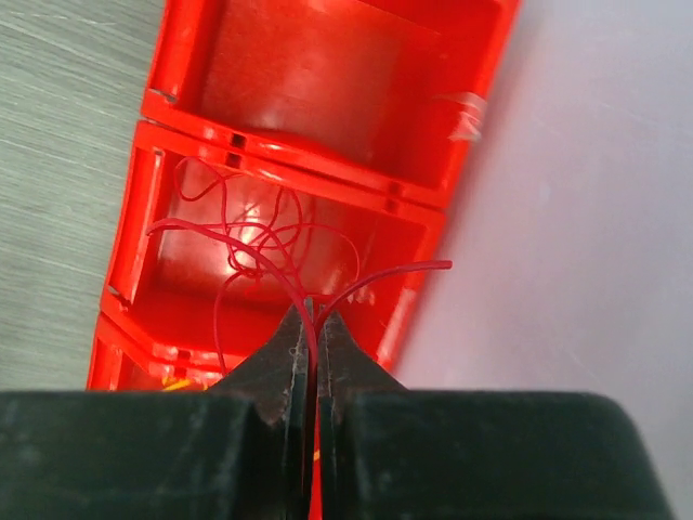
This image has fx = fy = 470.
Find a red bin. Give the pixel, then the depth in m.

(187,130), 0.24m

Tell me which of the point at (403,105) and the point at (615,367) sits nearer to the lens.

The point at (615,367).

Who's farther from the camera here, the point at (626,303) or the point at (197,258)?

The point at (197,258).

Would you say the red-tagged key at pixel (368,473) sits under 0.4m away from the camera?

Not in this picture.

